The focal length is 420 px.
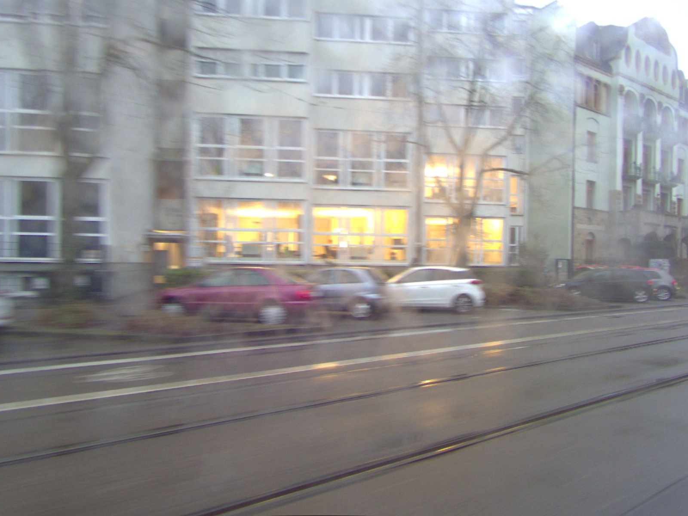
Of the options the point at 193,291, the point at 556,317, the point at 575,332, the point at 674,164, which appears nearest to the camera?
the point at 575,332

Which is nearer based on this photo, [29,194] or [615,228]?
[29,194]

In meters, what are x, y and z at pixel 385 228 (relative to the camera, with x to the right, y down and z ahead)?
(2.52, -1.74, 26.12)

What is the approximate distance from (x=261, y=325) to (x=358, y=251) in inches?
534

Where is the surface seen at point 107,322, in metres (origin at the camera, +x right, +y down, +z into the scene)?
(-5.24, 1.38, 9.11)

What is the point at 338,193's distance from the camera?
2174 centimetres

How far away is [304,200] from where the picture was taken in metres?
19.9

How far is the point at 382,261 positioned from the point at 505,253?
9552 millimetres

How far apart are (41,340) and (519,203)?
32.2 metres

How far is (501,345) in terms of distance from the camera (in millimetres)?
7994

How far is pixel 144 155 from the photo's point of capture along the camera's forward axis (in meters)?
18.5

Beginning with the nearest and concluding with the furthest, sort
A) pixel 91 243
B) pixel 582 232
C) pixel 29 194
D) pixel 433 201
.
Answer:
pixel 91 243 < pixel 29 194 < pixel 433 201 < pixel 582 232

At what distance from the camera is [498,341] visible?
833cm

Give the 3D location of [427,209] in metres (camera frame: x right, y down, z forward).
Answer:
(5.10, -2.85, 26.32)

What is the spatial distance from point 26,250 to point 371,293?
41.6ft

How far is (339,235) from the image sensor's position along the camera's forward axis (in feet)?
71.9

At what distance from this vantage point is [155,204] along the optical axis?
19.6 metres

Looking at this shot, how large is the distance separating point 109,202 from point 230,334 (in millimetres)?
9903

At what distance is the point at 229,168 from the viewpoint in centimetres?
1942

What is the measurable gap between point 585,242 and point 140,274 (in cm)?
3069

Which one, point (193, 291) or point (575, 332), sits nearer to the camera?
point (575, 332)

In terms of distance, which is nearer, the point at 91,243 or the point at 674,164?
the point at 91,243

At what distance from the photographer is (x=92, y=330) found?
7948 mm
